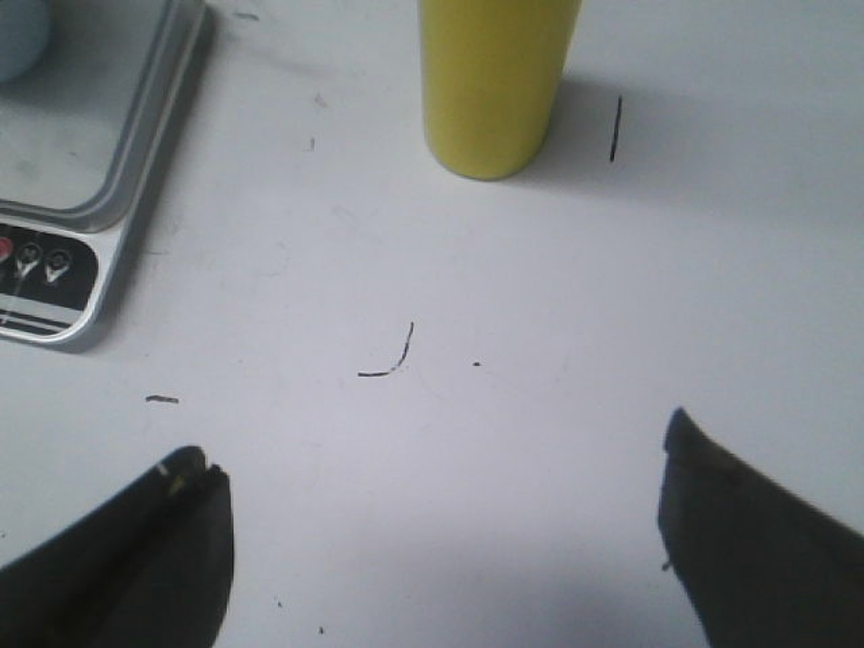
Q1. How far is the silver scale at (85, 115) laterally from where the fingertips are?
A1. left 16.4 centimeters

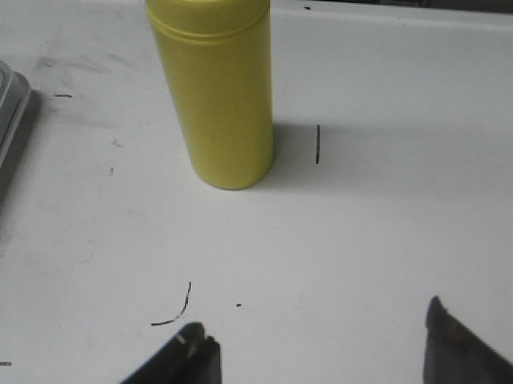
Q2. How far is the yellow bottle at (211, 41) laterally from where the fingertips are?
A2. left 5.2 centimeters

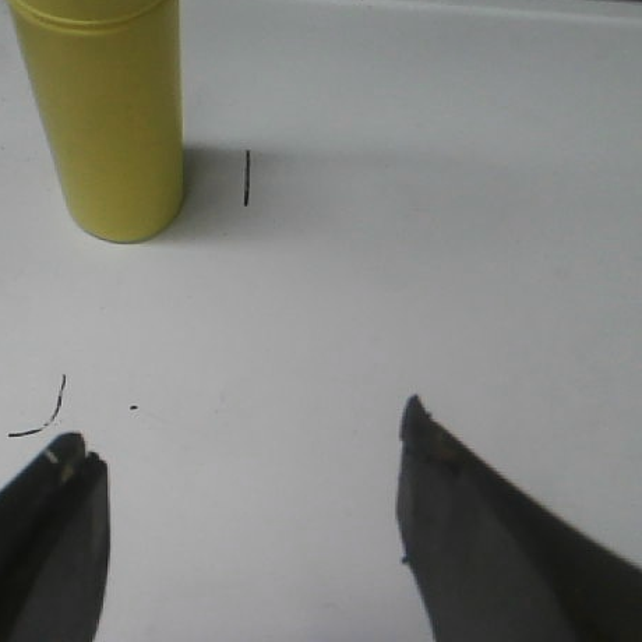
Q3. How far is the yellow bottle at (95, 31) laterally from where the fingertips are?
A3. left 5.2 centimeters

